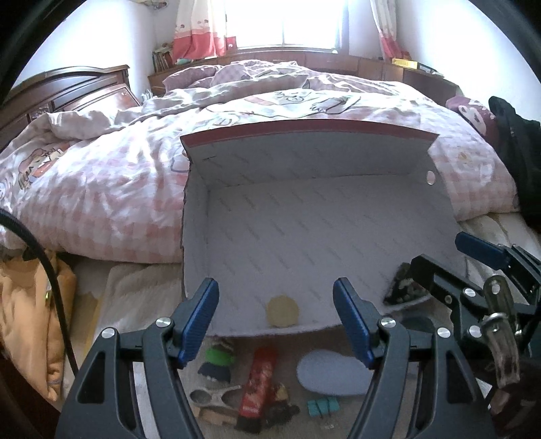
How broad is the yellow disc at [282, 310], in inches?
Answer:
Around 1.2in, I'd say.
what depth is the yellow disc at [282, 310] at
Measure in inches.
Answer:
Maybe 7.0in.
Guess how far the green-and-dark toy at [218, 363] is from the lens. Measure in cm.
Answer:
Somewhere near 14.4cm.
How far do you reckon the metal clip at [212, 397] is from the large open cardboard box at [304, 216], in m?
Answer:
Looks like 0.202m.
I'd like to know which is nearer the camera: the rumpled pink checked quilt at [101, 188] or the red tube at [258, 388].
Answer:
Pretty sure it's the red tube.
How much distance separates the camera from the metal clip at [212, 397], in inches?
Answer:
The camera is 4.9in from the metal clip at [212, 397].
